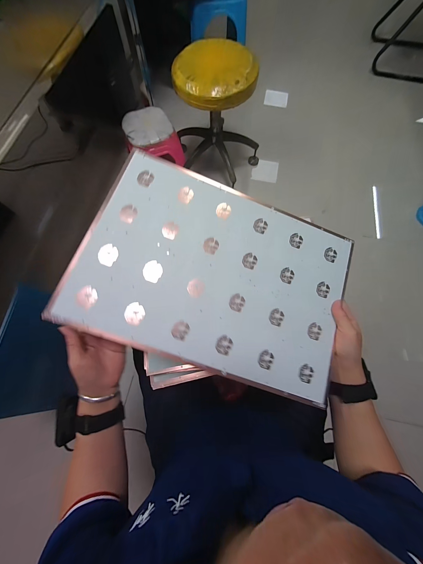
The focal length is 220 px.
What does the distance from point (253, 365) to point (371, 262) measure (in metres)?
1.995

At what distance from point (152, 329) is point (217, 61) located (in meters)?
0.991

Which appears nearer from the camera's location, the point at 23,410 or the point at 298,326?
the point at 298,326

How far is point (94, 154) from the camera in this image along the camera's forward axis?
1.143m

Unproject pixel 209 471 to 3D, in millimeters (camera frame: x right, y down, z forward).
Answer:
(-2, 236, 271)

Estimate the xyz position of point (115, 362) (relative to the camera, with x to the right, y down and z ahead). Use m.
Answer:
(-0.151, 0.127, 0.343)

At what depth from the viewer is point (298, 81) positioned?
1.574 meters

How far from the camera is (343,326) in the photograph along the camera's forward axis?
13.83 inches

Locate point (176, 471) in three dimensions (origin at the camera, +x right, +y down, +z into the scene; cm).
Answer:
(-4.6, 24.8, 28.5)

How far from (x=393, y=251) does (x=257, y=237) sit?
5.883ft

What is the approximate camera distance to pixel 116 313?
30.8cm

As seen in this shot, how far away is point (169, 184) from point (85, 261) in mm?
181

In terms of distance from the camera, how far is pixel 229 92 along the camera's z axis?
757mm

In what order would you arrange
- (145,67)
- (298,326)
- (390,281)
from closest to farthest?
(298,326) < (145,67) < (390,281)

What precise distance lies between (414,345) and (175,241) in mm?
2142

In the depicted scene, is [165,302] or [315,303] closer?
[165,302]

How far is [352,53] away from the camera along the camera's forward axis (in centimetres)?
140.5

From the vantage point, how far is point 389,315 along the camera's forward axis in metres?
1.835

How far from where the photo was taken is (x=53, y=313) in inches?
11.41

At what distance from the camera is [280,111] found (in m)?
1.711

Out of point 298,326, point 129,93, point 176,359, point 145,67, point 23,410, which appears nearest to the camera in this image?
point 176,359

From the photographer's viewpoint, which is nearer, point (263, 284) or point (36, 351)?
point (263, 284)

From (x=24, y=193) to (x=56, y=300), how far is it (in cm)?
113.7
